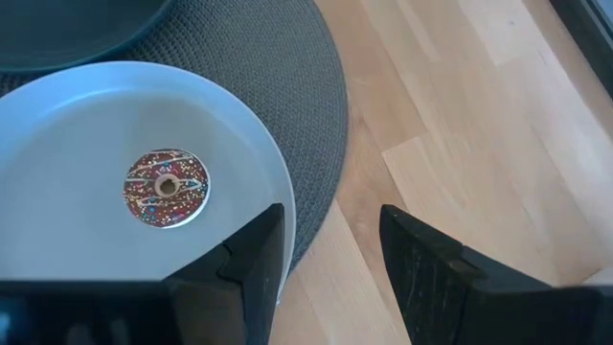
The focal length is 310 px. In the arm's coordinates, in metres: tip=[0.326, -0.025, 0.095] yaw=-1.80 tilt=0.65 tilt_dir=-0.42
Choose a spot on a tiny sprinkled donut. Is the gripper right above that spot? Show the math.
Tiny sprinkled donut: at (167, 183)
Spot straight below the gripper: (299, 243)
Error right in the image ≈ -0.081 m
Error up in the image ≈ 0.032 m
Image right, in the arm's axes = (cos(yaw), sin(yaw)) = (cos(-1.80), sin(-1.80)) = (-0.227, -0.974)
Image up, in the arm's axes = (-sin(yaw), cos(yaw)) = (0.974, -0.227)
Move = error right × image right + error up × image up = -0.081 × (-0.227, -0.974) + 0.032 × (0.974, -0.227) = (0.050, 0.072) m
Goal = tip + move = (0.326, -0.025) + (0.050, 0.072) = (0.376, 0.047) m
Distance to move = √(0.050² + 0.072²) = 0.088 m
Lined up (within 0.02 m)? 0.088 ≥ 0.02, so no
